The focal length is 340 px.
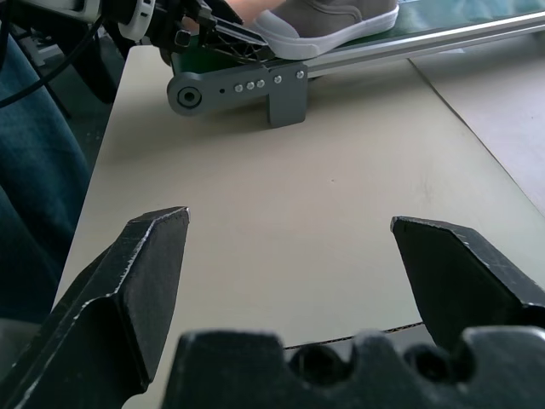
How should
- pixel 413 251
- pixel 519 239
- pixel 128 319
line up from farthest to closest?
1. pixel 519 239
2. pixel 413 251
3. pixel 128 319

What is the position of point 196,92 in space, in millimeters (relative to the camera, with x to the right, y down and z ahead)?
(-60, -92, 279)

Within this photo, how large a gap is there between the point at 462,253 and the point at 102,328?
0.071 metres

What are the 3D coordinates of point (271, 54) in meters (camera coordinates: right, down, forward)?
(0.002, -0.129, 0.291)

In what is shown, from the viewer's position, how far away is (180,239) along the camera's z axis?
9.4cm

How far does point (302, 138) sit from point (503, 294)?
0.284 m

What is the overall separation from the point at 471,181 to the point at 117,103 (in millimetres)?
376

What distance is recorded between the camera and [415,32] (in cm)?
31.1

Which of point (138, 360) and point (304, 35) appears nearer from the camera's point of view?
point (138, 360)

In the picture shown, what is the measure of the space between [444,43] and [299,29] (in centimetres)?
14.1

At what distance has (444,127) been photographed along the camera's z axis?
1.105ft

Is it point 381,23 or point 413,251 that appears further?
point 381,23

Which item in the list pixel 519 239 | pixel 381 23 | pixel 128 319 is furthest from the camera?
pixel 381 23

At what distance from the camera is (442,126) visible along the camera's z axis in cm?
33.8

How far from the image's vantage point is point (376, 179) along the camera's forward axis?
0.950 feet

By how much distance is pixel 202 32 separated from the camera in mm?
260

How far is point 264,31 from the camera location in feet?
0.938

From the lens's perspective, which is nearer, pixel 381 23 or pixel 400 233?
pixel 400 233

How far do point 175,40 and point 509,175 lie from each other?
0.297 meters

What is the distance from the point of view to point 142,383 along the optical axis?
0.219 feet

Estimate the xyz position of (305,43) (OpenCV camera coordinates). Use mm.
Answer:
(31, -135, 285)

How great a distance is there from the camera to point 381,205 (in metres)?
0.269

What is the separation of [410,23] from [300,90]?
0.440ft
